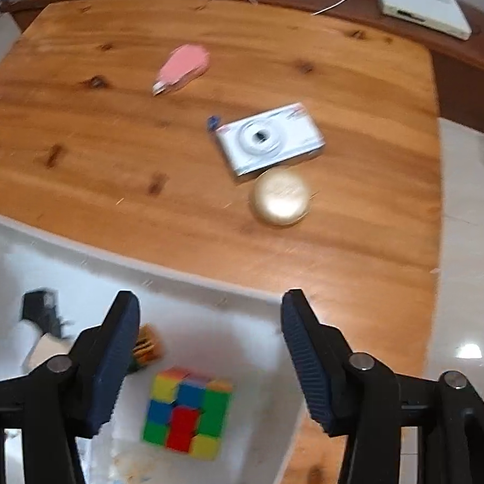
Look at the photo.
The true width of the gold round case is 5.3 cm.
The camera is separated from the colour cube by 18.8 cm.
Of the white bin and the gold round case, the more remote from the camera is the gold round case.
